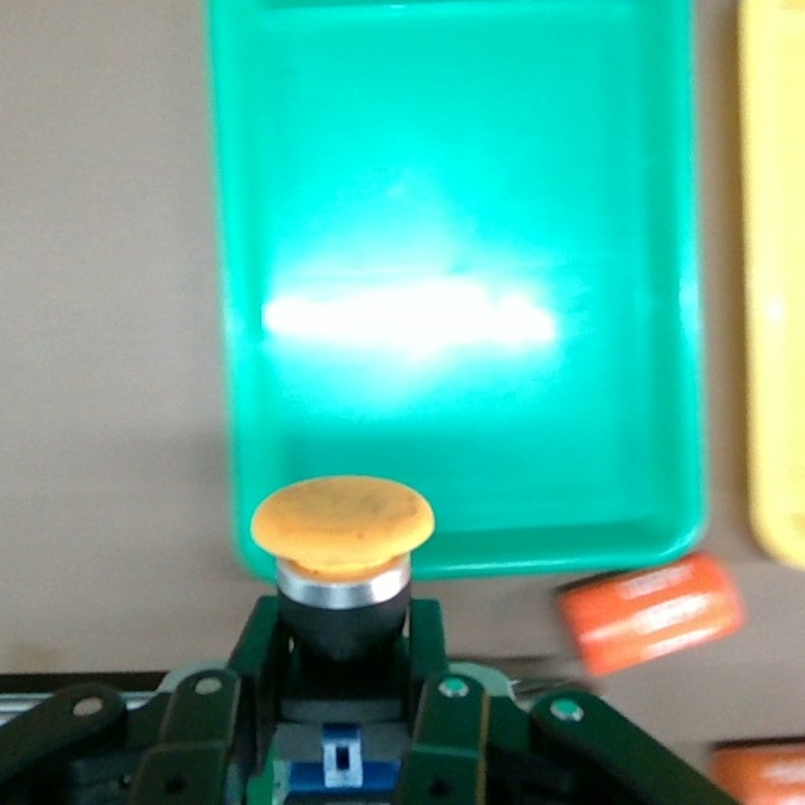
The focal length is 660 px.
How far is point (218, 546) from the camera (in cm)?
37.3
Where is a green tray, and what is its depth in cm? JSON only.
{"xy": [450, 315], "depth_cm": 36.9}
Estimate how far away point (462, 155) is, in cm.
36.5
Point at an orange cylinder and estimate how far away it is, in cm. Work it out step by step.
Position in the image: (649, 612)
Opposite edges: (570, 635), (734, 584)
Size in the image = √((734 - 570)² + (635 - 584)²) = 172 px
Physical size ≈ 9.0 cm
Depth = focal length × physical size / size in the image = 660 × 9.0 / 172 = 34.5 cm
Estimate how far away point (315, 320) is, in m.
0.367
